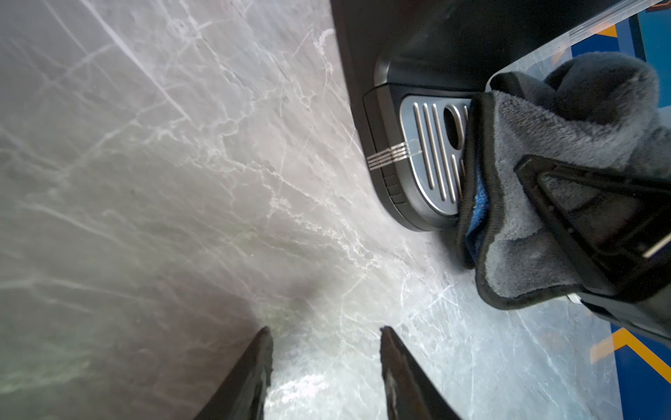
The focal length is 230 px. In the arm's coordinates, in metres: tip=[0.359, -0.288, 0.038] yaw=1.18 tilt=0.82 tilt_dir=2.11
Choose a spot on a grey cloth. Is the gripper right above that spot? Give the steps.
Grey cloth: at (516, 231)
Spot straight below the gripper: (304, 324)
Offset right in the picture: about 0.127 m
Offset up in the picture: about 0.043 m
Picture right, in the arm's axes = (cos(yaw), sin(yaw)) = (cos(1.18), sin(1.18)) = (0.381, 0.925)
Picture up, in the arm's axes = (-sin(yaw), cos(yaw)) = (-0.925, 0.381)
Move = offset right * picture right + offset up * picture up = 0.127 * (0.381, 0.925) + 0.043 * (-0.925, 0.381) = (0.009, 0.134) m
Target = tip + move = (0.359, -0.288) + (0.009, 0.134) = (0.368, -0.154) m
Length of the move = sqrt(0.009^2 + 0.134^2) = 0.134 m
Lined up (within 0.02 m)? 0.134 >= 0.02, so no
